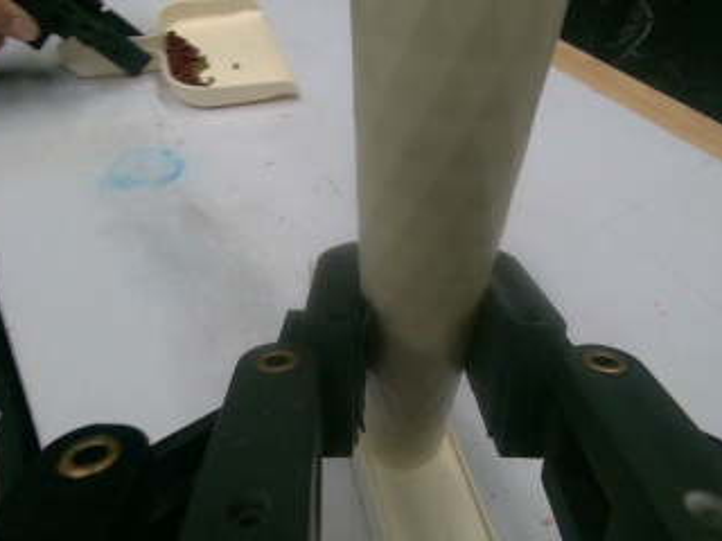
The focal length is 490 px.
pixel (73, 50) z-depth:
0.403 metres
which farther the round matte brush handle at pixel (438, 204) vs the dustpan at pixel (224, 52):
the dustpan
pixel (77, 93) camera distance:
0.401 metres
distance camera to pixel (547, 445):
0.077 metres
3D dist pixel (547, 445) to the round matte brush handle at pixel (438, 204):
0.042 metres
